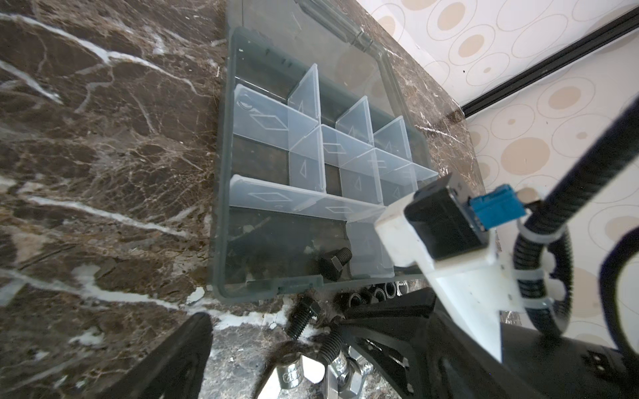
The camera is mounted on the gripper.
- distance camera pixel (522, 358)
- Approx. 113 millimetres
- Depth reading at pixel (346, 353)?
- Approx. 201 millimetres
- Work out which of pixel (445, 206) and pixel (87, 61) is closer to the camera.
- Pixel (445, 206)
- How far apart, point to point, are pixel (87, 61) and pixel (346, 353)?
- Approx. 292 millimetres
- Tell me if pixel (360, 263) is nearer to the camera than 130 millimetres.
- No
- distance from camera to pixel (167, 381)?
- Approx. 69 millimetres
